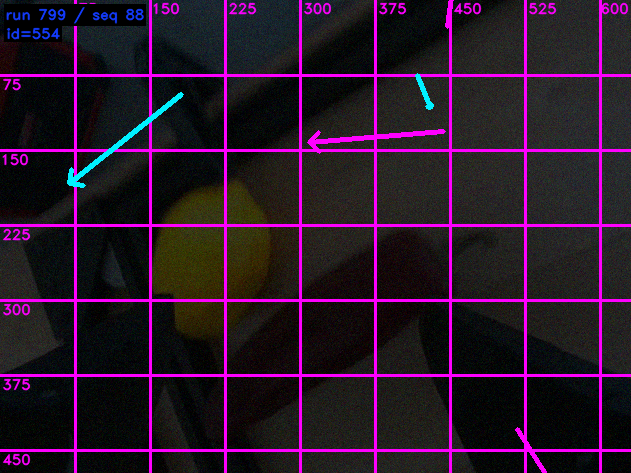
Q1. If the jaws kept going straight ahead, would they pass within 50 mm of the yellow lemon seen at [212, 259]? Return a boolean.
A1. true

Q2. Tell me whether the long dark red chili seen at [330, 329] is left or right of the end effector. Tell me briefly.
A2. Right, no doubt.

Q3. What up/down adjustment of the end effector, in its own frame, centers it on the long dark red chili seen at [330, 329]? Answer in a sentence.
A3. It's 29 mm down.

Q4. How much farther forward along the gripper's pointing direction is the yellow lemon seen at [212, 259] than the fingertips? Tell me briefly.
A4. 56 mm along the approach axis.

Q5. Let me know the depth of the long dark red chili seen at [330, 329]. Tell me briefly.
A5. Depth: 158 mm.

